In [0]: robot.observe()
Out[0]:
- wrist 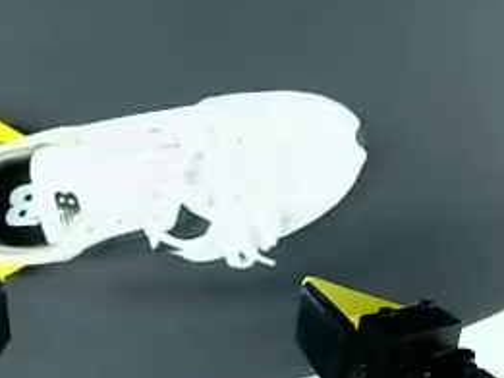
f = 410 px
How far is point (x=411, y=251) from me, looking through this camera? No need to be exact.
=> 33 centimetres
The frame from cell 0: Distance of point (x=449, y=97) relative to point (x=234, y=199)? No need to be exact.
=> 22 centimetres
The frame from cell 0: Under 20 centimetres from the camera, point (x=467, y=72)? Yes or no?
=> no
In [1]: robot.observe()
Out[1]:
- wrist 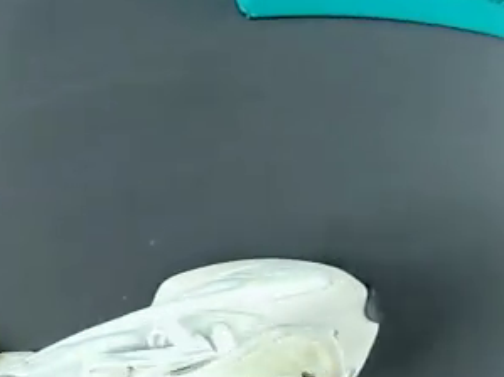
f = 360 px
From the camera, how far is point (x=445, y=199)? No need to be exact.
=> 25 centimetres
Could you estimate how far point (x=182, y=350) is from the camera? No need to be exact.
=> 14 centimetres
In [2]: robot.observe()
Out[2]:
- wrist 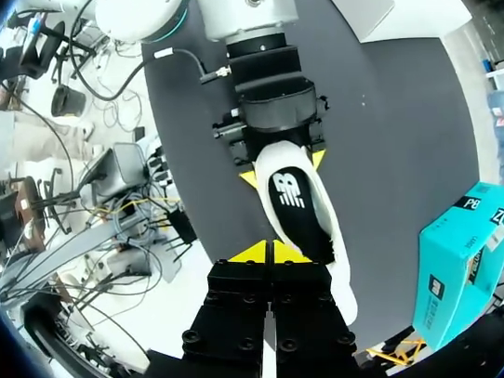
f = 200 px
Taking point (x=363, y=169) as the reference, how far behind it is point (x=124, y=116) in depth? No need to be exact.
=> 80 centimetres
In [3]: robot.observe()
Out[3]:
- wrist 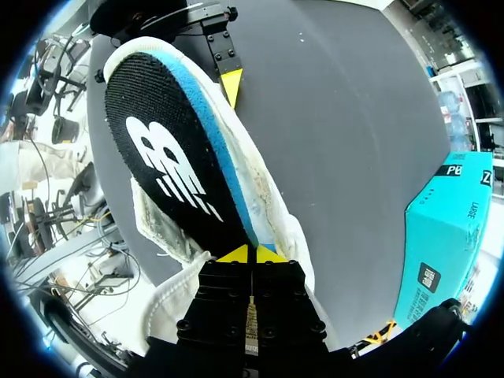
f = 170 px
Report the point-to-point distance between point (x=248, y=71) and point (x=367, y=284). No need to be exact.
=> 37 centimetres
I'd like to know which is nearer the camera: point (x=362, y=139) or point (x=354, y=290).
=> point (x=362, y=139)
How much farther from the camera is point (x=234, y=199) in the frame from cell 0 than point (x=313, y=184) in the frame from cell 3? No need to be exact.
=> 6 centimetres
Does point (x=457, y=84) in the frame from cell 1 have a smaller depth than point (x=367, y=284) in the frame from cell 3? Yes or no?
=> no
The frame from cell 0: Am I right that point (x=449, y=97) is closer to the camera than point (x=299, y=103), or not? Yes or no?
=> no
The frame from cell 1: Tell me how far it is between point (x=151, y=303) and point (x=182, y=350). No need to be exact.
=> 7 centimetres
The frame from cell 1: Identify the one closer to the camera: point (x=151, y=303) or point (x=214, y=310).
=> point (x=214, y=310)
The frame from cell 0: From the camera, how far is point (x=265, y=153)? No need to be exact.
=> 24 centimetres
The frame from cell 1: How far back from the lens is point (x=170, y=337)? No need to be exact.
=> 14 centimetres
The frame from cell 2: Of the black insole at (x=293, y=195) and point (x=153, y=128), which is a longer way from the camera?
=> point (x=153, y=128)
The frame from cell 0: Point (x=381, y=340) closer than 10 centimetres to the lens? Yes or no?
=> yes
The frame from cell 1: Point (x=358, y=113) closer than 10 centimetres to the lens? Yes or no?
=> no
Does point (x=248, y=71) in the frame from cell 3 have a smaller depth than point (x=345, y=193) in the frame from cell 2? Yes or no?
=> yes
